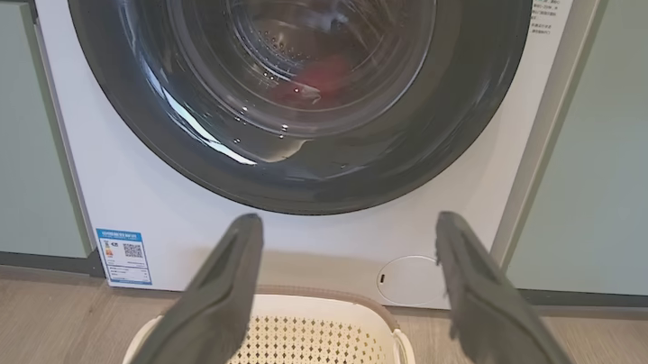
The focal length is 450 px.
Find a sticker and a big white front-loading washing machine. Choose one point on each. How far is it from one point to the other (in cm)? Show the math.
Sticker: at (123, 246), depth ≈ 68.1 cm
Big white front-loading washing machine: at (303, 12), depth ≈ 51.3 cm
Difference in the image plane ≈ 42.5 cm
Depth difference = 68.1 − 51.3 = 16.8 cm
Distance = √(difference in the image plane² + depth difference²) = √(42.5² + 16.8²) = 45.7 cm
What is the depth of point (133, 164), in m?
0.600
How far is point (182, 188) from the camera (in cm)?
62.1
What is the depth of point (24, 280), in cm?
77.1
